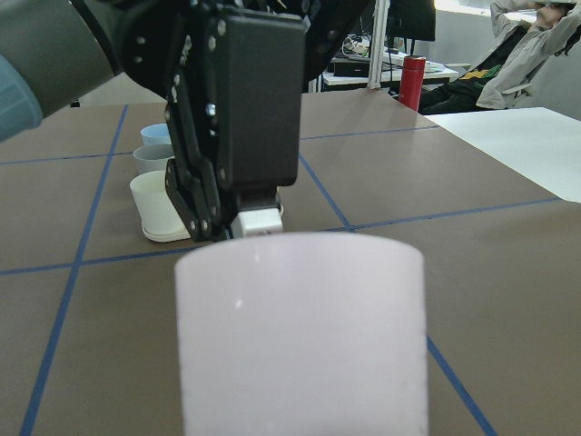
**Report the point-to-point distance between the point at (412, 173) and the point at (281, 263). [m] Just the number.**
0.756

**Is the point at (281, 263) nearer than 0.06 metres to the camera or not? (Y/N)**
N.

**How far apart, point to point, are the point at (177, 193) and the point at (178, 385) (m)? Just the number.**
0.265

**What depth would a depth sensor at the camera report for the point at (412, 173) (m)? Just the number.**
0.832

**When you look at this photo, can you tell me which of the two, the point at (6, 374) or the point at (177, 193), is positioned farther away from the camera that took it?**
point at (6, 374)

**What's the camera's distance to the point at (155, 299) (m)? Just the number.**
0.516

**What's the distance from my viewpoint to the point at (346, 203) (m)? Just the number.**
0.726

